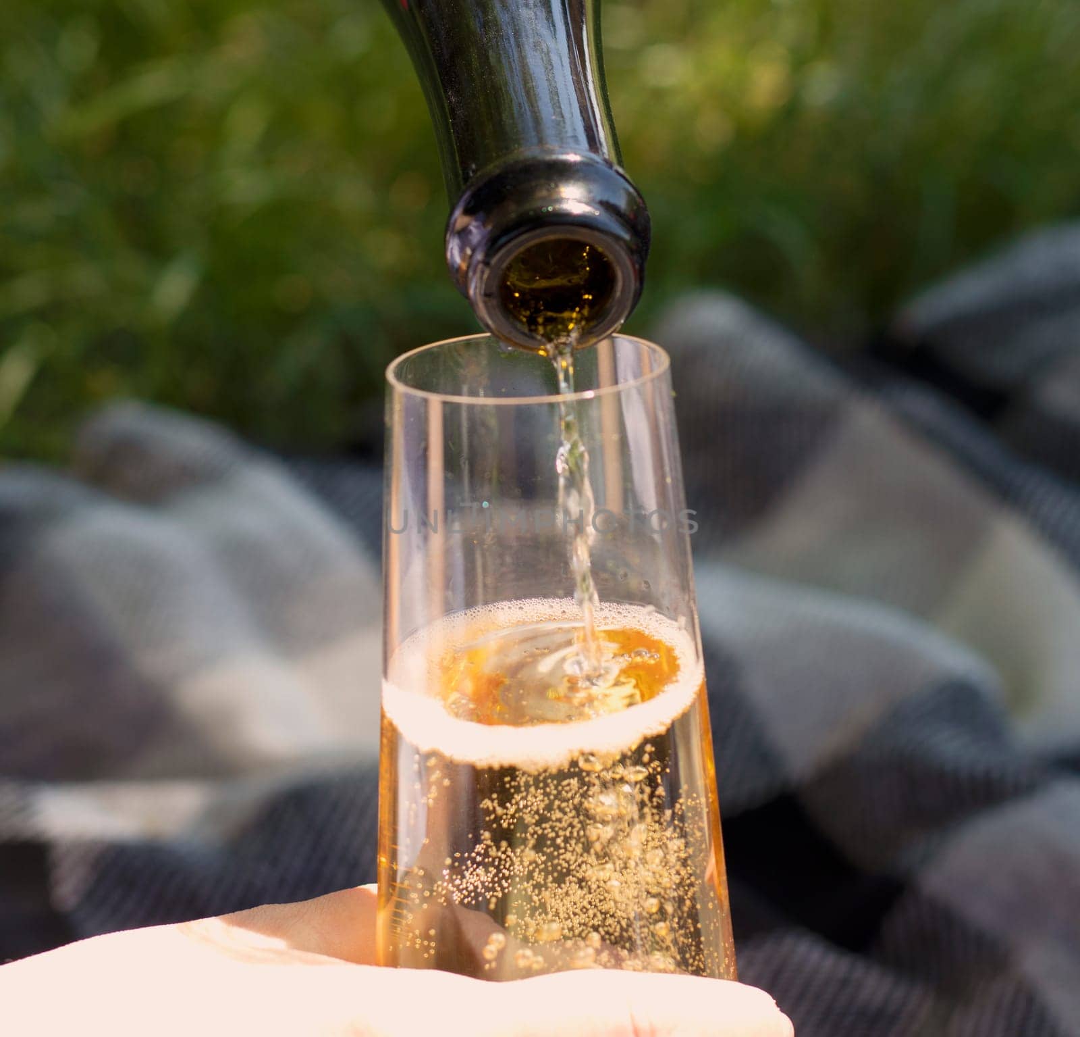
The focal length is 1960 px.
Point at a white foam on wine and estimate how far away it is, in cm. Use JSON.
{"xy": [538, 736], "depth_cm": 30.9}
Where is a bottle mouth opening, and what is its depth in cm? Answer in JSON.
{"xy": [554, 286], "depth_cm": 29.6}
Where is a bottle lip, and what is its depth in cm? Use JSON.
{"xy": [543, 217], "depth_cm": 27.3}
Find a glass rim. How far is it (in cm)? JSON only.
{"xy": [524, 399], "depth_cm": 30.7}
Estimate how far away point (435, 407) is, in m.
0.312
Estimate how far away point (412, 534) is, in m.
0.320
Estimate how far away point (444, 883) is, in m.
0.314
